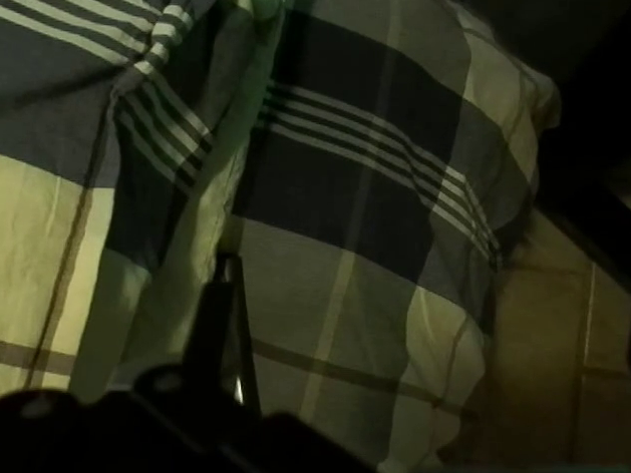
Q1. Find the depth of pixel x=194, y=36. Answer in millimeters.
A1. 361 mm

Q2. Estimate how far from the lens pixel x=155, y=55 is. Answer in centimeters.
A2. 33.4 cm

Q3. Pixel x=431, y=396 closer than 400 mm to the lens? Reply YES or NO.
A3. NO

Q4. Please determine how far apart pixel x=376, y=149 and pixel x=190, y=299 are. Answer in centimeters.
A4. 17.6 cm

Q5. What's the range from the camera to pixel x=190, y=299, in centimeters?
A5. 44.2 cm

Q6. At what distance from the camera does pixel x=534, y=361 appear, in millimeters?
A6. 1168 mm

